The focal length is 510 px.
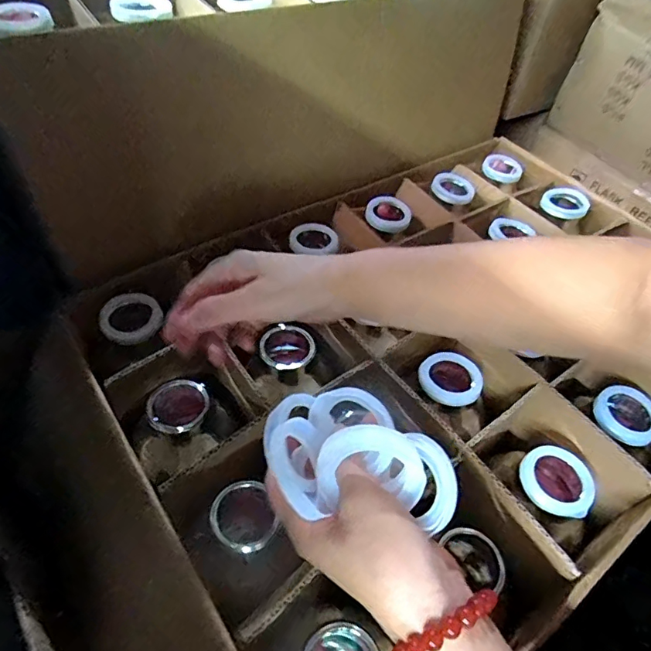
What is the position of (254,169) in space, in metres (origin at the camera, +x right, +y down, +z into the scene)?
(-0.081, -0.178, 0.580)

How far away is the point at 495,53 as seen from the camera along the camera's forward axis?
2.327 ft

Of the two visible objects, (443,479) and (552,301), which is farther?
(552,301)

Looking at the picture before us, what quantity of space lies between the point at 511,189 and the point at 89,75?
1.852ft

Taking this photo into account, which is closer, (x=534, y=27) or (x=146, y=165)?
(x=146, y=165)

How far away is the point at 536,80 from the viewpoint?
817mm

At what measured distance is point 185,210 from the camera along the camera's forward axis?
1.758ft

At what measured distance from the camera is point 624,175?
775 millimetres

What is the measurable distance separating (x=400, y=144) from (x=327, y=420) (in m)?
0.525

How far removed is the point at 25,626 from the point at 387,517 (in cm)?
32.9

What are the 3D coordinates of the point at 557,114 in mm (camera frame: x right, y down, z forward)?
(379, -346, 829)

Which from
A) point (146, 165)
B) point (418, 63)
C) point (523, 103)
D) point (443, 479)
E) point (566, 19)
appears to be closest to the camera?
point (443, 479)

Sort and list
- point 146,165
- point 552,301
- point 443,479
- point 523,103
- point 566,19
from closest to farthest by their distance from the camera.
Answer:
point 443,479, point 552,301, point 146,165, point 566,19, point 523,103

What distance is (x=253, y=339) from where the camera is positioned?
397mm

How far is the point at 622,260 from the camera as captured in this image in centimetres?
32.0

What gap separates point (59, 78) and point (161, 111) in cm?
9.0

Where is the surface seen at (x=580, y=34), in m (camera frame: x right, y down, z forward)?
(0.387, -0.442, 0.769)

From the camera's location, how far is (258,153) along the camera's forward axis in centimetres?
57.5

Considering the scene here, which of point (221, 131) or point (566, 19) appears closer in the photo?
point (221, 131)

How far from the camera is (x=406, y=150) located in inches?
28.86

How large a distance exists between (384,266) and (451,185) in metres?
0.397

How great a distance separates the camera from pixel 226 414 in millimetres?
473

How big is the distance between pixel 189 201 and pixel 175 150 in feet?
0.171
